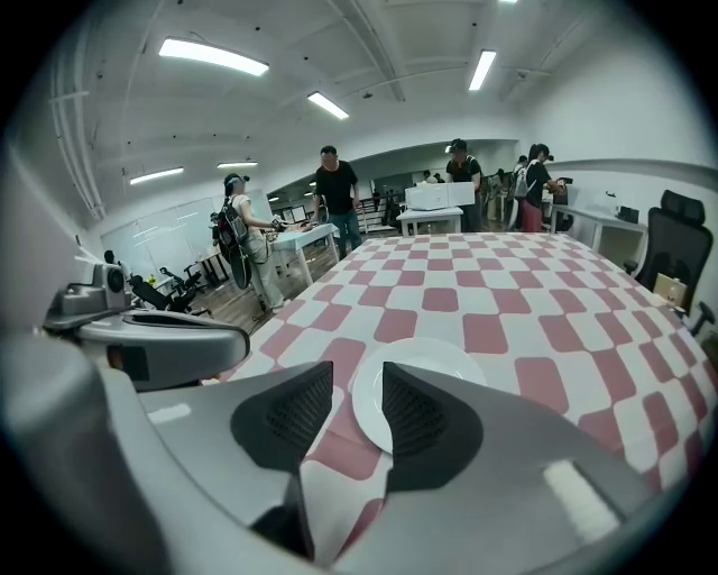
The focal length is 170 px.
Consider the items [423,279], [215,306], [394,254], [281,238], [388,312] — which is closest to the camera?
[388,312]

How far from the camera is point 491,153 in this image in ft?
10.686

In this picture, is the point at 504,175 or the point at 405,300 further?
the point at 504,175

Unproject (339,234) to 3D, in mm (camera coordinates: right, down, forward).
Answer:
(-284, -700, 2404)

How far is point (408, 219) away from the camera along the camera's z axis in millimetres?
1460

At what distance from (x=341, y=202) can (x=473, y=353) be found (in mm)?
2227

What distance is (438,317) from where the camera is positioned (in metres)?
0.278

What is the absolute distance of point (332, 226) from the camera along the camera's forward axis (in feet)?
7.379

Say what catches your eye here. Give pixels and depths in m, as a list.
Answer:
- plate (432,363): 0.198 m

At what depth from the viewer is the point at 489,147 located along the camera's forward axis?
321.4 cm

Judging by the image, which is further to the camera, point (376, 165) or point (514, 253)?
point (376, 165)

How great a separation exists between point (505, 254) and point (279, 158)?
6.257 metres

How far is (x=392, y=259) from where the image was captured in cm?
56.1

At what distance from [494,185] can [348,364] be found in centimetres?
531.8

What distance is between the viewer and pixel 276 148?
421.8 centimetres

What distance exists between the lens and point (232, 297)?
273.8 centimetres

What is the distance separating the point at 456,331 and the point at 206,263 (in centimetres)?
563.5

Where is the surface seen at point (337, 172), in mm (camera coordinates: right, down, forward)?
(-258, -1299, 1797)
